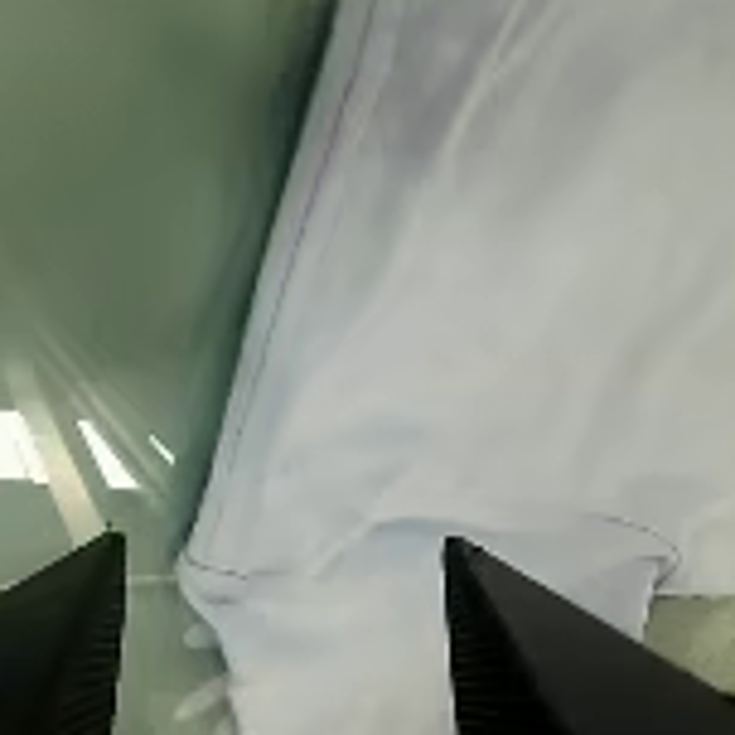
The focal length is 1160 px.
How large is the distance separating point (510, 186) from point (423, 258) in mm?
22

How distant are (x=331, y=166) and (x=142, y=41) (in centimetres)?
4.5

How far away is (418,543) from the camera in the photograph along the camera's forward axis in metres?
0.280

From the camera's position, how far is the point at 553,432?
295mm

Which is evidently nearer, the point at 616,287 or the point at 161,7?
the point at 161,7

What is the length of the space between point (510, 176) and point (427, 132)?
2.7 centimetres

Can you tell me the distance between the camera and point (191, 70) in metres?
0.161

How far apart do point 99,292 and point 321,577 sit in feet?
0.357

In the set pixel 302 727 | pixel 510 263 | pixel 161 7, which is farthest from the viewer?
pixel 302 727

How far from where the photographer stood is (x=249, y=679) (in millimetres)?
268

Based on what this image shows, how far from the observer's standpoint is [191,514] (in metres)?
0.220

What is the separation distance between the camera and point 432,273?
0.732 ft

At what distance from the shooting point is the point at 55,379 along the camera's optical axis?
0.177 meters

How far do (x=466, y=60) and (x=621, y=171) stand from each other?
6.1 centimetres

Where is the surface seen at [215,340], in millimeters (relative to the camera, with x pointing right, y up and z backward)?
(-26, 4, -195)

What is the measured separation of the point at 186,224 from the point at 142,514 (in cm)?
6.0

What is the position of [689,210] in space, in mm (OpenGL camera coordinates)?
(73, 36, -271)

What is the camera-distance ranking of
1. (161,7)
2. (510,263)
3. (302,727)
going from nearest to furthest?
1. (161,7)
2. (510,263)
3. (302,727)

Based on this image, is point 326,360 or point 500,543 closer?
point 326,360

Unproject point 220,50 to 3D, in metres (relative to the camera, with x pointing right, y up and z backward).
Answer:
(-0.021, 0.044, -0.162)

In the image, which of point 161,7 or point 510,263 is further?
point 510,263

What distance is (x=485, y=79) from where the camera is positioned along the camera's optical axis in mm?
202

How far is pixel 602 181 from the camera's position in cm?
24.1
